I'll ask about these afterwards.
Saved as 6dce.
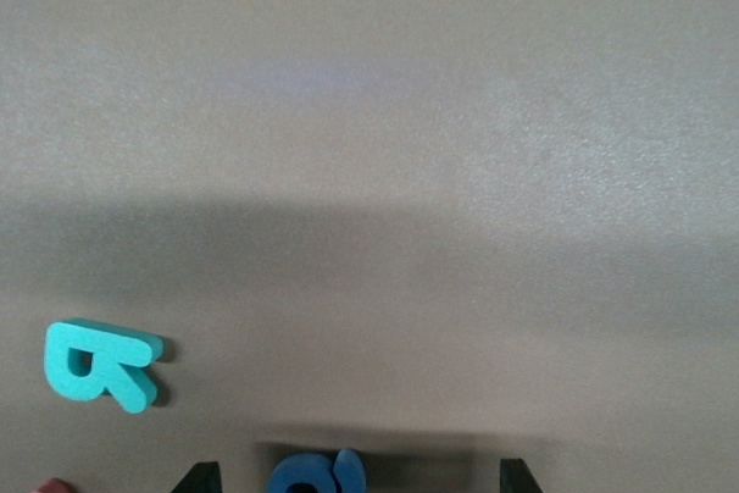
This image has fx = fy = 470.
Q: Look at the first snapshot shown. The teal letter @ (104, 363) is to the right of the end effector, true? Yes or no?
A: No.
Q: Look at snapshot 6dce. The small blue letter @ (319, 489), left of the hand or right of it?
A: left
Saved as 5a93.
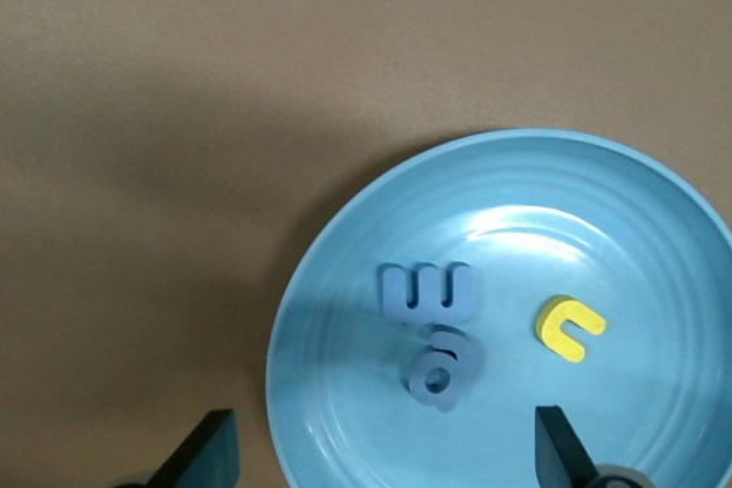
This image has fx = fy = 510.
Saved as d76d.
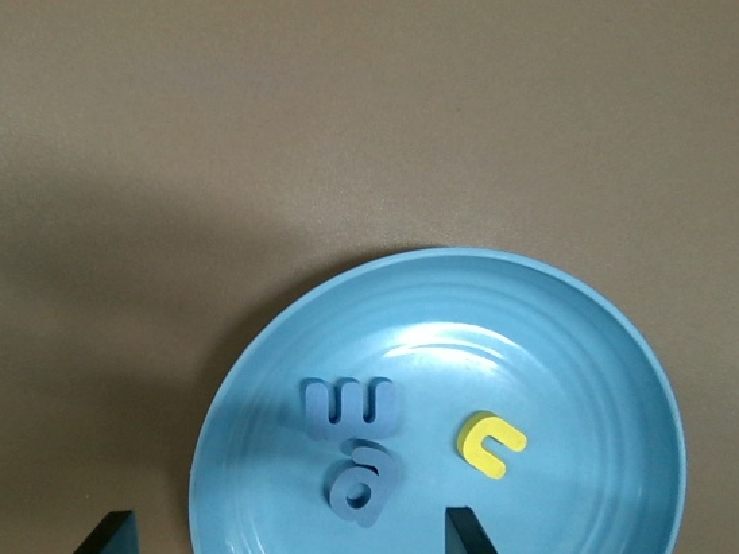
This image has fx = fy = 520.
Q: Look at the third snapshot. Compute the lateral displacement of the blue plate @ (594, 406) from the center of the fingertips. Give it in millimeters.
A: right: 125
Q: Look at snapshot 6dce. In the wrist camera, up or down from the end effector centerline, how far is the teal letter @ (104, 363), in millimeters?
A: up: 39
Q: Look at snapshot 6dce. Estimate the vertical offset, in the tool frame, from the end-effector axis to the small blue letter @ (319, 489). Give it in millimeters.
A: down: 4
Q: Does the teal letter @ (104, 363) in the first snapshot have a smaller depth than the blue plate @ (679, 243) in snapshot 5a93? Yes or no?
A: Yes.
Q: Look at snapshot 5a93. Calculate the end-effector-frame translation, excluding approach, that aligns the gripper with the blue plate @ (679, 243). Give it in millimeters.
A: right: 117 and up: 49
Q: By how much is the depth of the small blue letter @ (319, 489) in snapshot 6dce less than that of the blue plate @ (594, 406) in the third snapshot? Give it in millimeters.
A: 63
